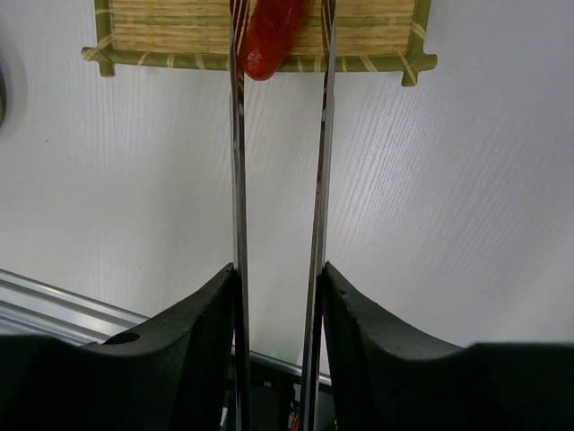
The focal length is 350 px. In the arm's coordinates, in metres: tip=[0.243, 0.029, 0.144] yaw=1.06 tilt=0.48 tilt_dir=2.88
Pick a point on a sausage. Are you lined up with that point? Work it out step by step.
Sausage: at (275, 22)
Spot straight below the gripper: (302, 175)
Gap right in the picture ≈ -0.016 m
Gap up in the picture ≈ 0.101 m
Picture right, in the arm's axes = (cos(yaw), sin(yaw)) = (cos(1.06), sin(1.06)) = (0.489, 0.872)
Picture up, in the arm's axes = (-sin(yaw), cos(yaw)) = (-0.872, 0.489)
Move = gap right · picture right + gap up · picture up = -0.016 · (0.489, 0.872) + 0.101 · (-0.872, 0.489) = (-0.096, 0.035) m
New position = tip + move = (0.243, 0.029) + (-0.096, 0.035) = (0.147, 0.064) m
Distance to move = √((-0.096)² + 0.035²) = 0.102 m
Lined up (within 0.02 m)? 0.102 ≥ 0.02, so no
